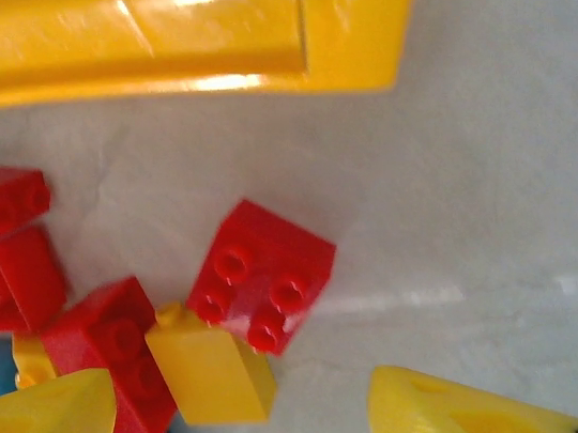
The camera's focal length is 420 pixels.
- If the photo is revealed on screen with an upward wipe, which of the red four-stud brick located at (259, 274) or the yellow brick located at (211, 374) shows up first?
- the yellow brick
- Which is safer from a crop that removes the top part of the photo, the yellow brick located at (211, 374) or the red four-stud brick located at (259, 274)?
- the yellow brick
